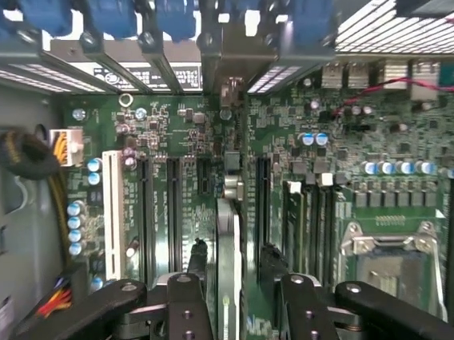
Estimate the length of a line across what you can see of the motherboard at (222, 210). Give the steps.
Physical size ≈ 27.3 cm
Opposite edges: (70, 229), (450, 183)
Size in pixels = √((450 - 70)² + (229 - 183)²) = 383 px
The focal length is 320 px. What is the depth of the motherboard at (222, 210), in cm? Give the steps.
Distance = focal length × physical size / size in pixels = 320 × 27.3 / 383 = 22.8 cm
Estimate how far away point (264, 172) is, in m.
0.218
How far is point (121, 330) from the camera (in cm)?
8.6
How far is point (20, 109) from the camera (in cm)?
17.5
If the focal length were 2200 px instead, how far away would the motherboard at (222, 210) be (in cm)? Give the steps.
Distance = focal length × physical size / size in pixels = 2200 × 27.3 / 383 = 156.8 cm
